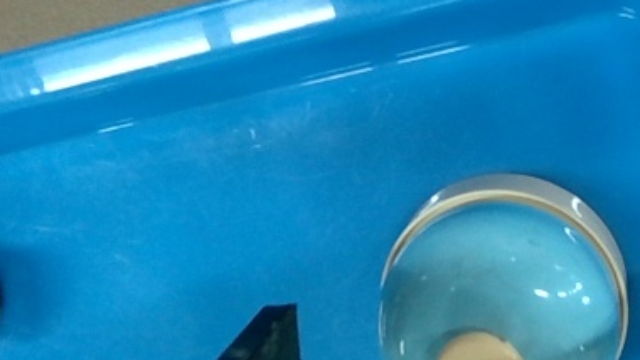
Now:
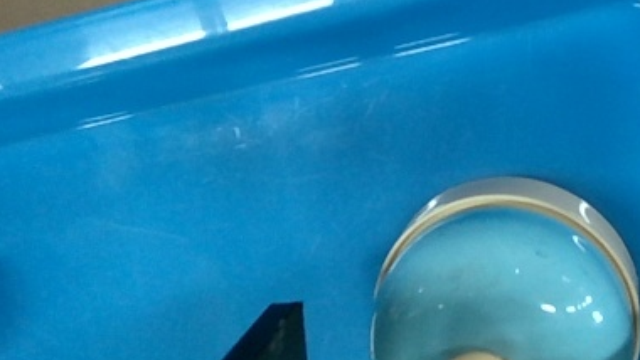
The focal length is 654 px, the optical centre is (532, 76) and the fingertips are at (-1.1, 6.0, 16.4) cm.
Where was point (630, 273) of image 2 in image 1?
[617, 261]
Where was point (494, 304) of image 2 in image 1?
[491, 289]
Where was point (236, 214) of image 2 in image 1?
[251, 210]
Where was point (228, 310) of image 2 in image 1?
[237, 304]
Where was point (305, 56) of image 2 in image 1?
[312, 64]
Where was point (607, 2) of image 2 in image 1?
[595, 12]
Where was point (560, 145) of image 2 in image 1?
[552, 144]
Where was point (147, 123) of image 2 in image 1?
[165, 126]
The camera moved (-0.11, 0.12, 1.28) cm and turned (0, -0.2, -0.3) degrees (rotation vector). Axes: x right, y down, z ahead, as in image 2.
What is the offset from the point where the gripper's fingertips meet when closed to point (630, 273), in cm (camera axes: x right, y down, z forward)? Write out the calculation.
Same point in image 1: (617, 261)
Lens distortion: small
Corrected for the turn = (617, 261) rotated by (0, 0.2, 0.3) degrees = (618, 262)
Parallax in x = 618 - 630 = -12 px
Pixels from centre = 618 - 532 = 86 px
Depth = (focal length * move right - pixels from centre * move ahead) / parallax = (654 * (-0.11) - 86 * 1.28) / (-12) = (-71.94 - 110.08) / (-12) = -182.02 / (-12) = 15.2 cm
Right of the camera = (x - centre x) * depth / focal length = (630 - 532) * 15.2 / 654 = 2.3 cm
Down from the camera = (y - centre y) * depth / focal length = (273 - 76) * 15.2 / 654 = 4.6 cm
From the fingertips = (right, down, depth) - fingertips = (2.3, 4.6, 15.2) - (-1.1, 6.0, 16.4) = (3.4, -1.4, -1.2) cm
Is that point where the fingertips would close? maybe
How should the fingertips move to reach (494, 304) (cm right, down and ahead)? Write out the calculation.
Same point in image 1: (491, 289)
Lens distortion: small
Corrected for the turn = (491, 289) rotated by (0, 0.2, 0.3) degrees = (492, 289)
Parallax in y = 289 - 304 = -15 px
Pixels from centre = 289 - 76 = 213 px
Depth = (focal length * move down - pixels from centre * move ahead) / parallax = (654 * 0.12 - 213 * 1.28) / (-15) = (78.48 - 272.64) / (-15) = -194.16 / (-15) = 12.9 cm
Right of the camera = (x - centre x) * depth / focal length = (494 - 532) * 12.9 / 654 = -0.7 cm
Down from the camera = (y - centre y) * depth / focal length = (304 - 76) * 12.9 / 654 = 4.5 cm
From the fingertips = (right, down, depth) - fingertips = (-0.7, 4.5, 12.9) - (-1.1, 6.0, 16.4) = (0.4, -1.5, -3.5) cm
Is that point where the fingertips would close? no
